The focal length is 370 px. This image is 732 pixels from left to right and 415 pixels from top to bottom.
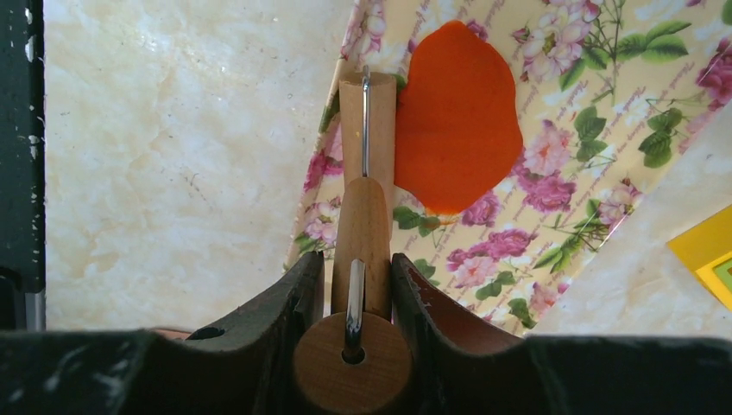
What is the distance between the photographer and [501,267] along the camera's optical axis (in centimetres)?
29.3

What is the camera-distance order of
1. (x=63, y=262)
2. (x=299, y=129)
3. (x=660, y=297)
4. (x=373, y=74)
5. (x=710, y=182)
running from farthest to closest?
(x=660, y=297), (x=63, y=262), (x=710, y=182), (x=299, y=129), (x=373, y=74)

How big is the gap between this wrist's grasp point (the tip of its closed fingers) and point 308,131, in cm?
11.5

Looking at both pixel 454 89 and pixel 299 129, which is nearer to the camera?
pixel 454 89

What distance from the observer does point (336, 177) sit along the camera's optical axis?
0.816ft

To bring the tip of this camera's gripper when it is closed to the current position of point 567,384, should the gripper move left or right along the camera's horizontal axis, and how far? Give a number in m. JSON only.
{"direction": "right", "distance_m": 0.021}

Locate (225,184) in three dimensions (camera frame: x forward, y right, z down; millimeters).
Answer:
(255, -96, -17)

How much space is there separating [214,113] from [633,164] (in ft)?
0.889

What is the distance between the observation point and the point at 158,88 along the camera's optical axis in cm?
21.9

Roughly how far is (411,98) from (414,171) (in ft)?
0.156

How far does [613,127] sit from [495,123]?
7.6cm

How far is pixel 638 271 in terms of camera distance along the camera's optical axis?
300 millimetres

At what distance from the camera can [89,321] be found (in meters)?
0.330

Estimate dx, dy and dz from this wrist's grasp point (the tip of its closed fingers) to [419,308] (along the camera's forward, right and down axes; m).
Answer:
(-0.060, 0.017, 0.003)

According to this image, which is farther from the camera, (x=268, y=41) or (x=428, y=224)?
(x=428, y=224)

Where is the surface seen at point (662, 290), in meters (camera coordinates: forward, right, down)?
(0.312, 0.251, 0.068)

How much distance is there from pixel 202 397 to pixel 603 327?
1.298 feet

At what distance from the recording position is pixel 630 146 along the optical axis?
9.30 inches

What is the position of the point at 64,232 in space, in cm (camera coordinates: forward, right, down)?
(27.6, -22.6, 1.6)

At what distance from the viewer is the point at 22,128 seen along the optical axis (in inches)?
9.08

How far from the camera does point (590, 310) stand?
326mm

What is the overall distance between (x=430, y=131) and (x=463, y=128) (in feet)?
0.065

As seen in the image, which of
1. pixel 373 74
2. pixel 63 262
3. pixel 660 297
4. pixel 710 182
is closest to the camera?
pixel 373 74

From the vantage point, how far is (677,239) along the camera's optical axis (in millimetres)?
280

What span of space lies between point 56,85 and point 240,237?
143 millimetres

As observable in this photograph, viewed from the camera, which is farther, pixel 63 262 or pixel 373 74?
pixel 63 262

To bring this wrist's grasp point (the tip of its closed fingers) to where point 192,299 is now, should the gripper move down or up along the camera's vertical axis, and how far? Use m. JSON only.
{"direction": "down", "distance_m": 0.055}
